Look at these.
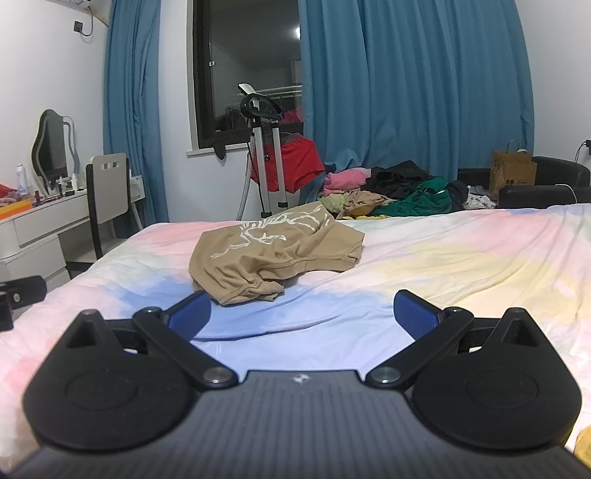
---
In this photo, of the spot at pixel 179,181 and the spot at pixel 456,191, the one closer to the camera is the spot at pixel 456,191.
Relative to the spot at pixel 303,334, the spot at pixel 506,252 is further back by 0.11 metres.
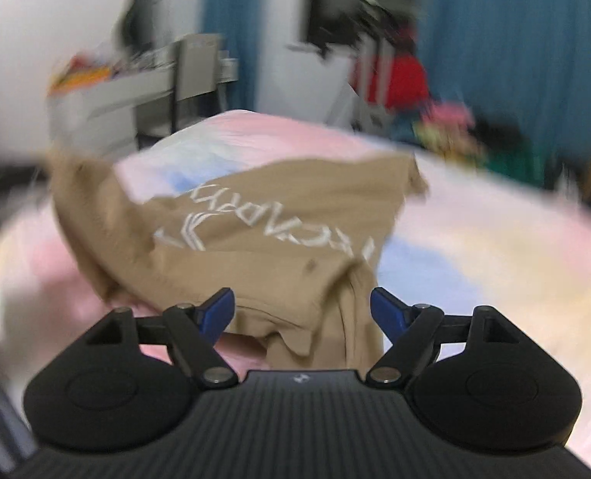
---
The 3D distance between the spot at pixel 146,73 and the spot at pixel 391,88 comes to 1.13 metres.
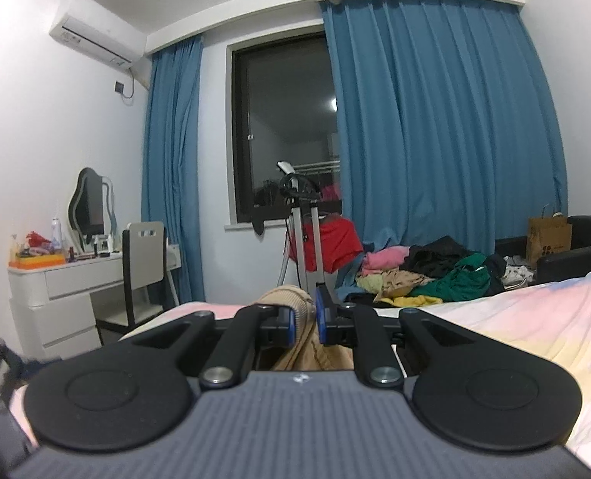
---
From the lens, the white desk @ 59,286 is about 0.90 metres away.
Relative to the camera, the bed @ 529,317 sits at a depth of 0.43 metres.
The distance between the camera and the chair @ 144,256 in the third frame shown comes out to 1.35 metres.
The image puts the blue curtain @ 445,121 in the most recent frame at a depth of 1.43 metres.
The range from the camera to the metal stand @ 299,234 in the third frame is 1.20 metres.
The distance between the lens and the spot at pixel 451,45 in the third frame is 1.32 metres.
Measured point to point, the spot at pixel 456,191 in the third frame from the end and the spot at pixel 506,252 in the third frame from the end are 0.80 metres apart.
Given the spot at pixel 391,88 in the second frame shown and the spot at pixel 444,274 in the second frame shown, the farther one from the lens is the spot at pixel 391,88 in the second frame shown.
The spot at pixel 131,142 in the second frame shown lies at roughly 1.12 metres from the camera.
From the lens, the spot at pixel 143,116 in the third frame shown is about 1.85 metres away.
